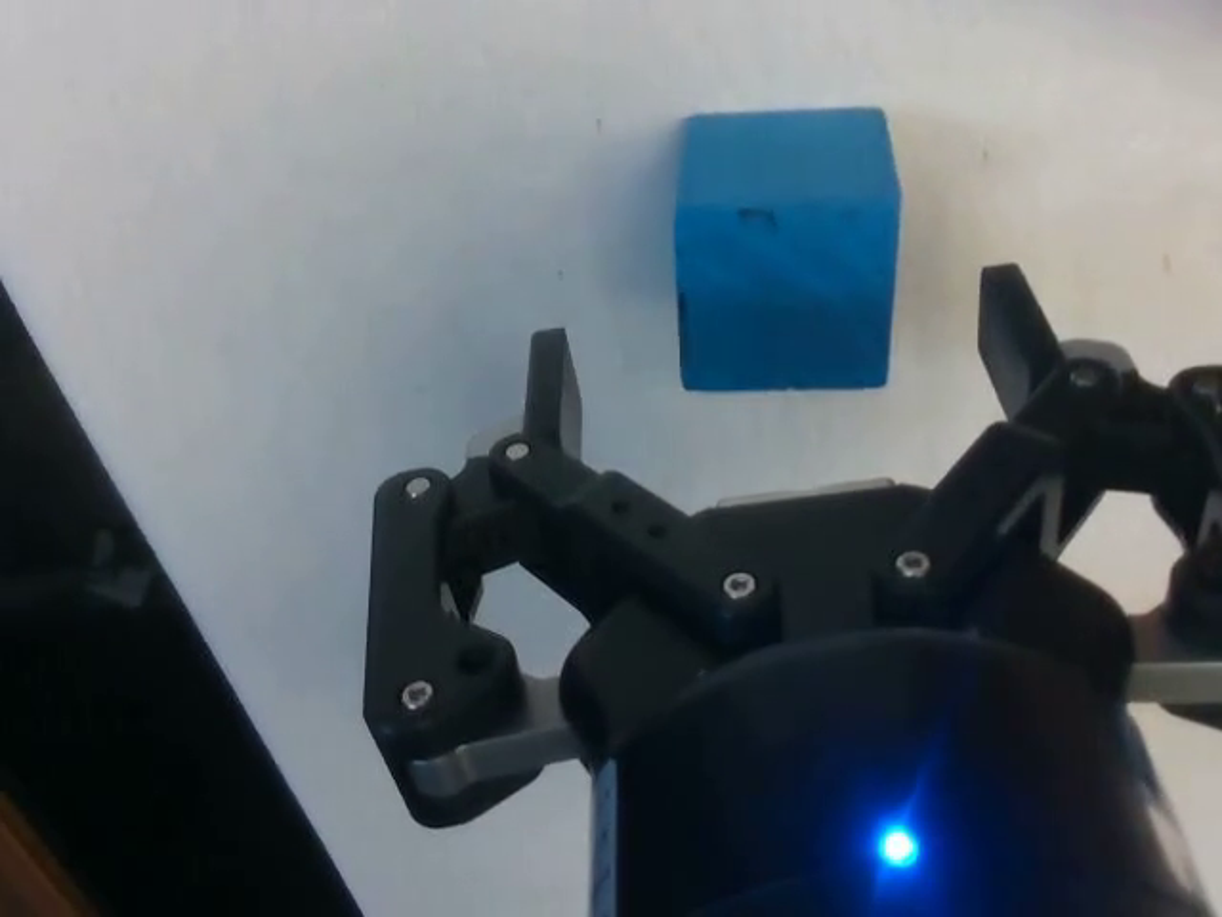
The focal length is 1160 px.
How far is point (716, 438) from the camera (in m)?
0.353
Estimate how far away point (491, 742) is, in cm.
15.1
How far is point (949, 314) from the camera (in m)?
0.318
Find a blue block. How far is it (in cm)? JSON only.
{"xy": [787, 214], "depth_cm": 24.5}
